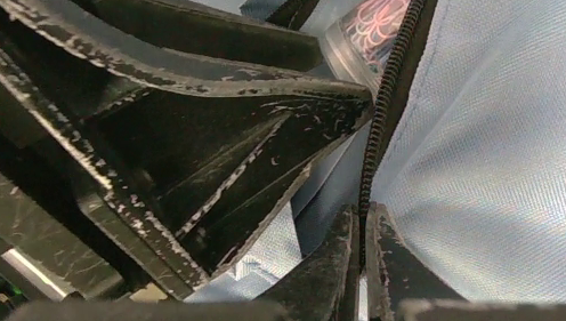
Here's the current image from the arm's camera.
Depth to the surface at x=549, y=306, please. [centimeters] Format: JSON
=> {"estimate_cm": 3.2}
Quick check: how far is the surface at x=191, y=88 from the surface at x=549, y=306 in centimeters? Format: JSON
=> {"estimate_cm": 9.6}
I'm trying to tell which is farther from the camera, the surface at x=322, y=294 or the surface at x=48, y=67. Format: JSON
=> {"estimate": "surface at x=48, y=67"}
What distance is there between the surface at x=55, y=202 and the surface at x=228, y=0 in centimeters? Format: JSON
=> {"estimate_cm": 15.4}
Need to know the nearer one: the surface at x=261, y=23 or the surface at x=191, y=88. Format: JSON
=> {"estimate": "surface at x=191, y=88"}
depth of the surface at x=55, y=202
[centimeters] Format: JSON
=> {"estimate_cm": 11.7}
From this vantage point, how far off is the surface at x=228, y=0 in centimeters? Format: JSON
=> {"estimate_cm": 24.3}
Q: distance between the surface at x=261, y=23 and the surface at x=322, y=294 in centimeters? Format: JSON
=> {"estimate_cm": 11.6}
